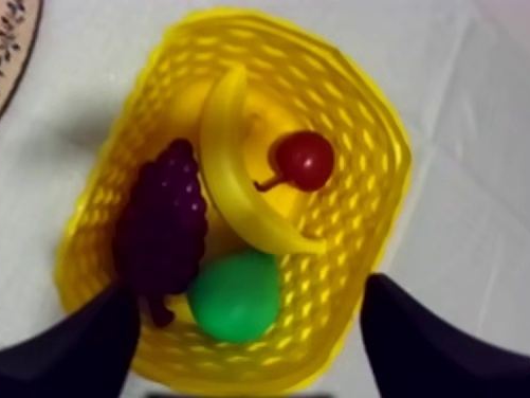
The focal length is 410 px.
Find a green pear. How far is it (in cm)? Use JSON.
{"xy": [236, 293], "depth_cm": 26.5}
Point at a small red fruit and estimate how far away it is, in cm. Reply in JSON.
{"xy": [305, 159], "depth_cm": 29.7}
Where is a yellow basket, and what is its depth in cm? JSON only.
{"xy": [387, 138], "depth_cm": 26.5}
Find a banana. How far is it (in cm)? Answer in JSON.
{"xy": [233, 169], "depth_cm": 28.8}
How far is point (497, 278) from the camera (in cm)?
42.9
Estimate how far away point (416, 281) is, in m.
0.384
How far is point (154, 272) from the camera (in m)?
0.252
